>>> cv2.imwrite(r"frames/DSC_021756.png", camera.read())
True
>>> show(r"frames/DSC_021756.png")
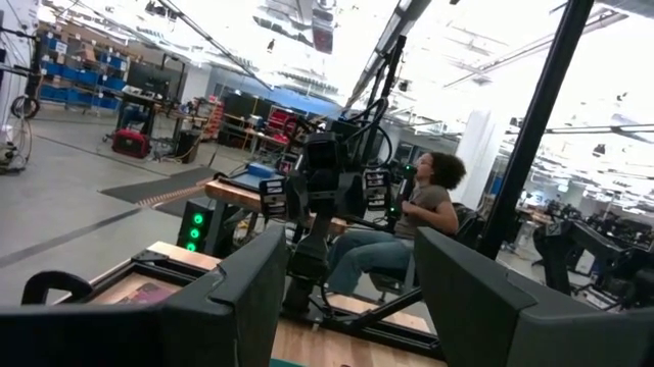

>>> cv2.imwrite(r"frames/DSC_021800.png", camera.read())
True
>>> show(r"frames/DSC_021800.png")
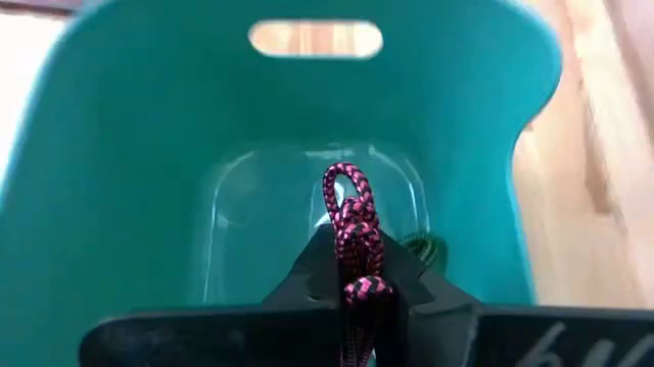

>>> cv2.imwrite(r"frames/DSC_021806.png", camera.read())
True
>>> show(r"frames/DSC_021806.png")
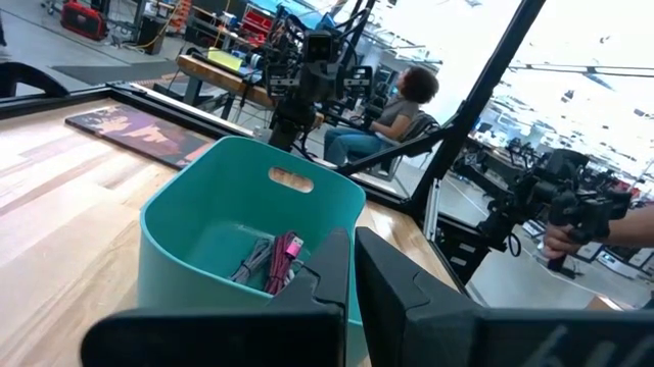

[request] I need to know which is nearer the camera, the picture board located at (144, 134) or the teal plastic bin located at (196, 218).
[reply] The teal plastic bin
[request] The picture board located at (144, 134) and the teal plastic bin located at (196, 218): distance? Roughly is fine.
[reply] About 1 foot
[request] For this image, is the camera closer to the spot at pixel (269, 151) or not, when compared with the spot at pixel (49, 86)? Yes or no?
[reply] Yes
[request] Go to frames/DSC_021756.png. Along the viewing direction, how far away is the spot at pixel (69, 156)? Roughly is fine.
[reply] About 15 feet
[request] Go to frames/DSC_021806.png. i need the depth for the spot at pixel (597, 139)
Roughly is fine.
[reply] About 13 feet
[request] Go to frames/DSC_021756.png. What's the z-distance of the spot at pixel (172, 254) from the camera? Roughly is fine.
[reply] About 3 feet
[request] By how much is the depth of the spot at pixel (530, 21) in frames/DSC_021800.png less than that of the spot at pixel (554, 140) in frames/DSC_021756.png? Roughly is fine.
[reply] 14 feet
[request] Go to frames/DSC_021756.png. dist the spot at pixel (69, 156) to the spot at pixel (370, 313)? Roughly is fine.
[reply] About 17 feet
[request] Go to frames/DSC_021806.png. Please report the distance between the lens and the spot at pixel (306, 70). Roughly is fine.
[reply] About 2 feet
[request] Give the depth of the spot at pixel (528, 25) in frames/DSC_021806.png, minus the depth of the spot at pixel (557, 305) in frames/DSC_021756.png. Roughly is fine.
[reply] 2 feet
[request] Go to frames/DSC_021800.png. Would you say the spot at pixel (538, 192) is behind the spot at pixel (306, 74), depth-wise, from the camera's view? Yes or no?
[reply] Yes
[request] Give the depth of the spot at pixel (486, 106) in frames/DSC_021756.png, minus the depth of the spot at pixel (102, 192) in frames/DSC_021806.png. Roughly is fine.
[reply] 14 feet
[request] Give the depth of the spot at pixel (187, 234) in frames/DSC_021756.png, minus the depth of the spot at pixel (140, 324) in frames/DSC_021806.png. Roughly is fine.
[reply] 8 feet
